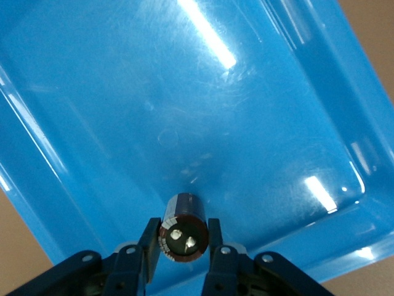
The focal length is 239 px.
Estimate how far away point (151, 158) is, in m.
0.195
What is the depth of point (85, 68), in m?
0.189
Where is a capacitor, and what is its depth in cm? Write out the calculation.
Pixel: (182, 228)
Opposite edges: (159, 232), (206, 223)
Apparent size = sqrt((206 - 159)**2 + (232 - 223)**2) = 48 px
Actual size ~ 2.9 cm
Depth = focal length * actual size / apparent size = 239 * 2.9 / 48 = 14.4 cm
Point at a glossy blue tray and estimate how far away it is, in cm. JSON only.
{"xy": [258, 123], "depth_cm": 17.7}
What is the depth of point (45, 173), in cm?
20.7
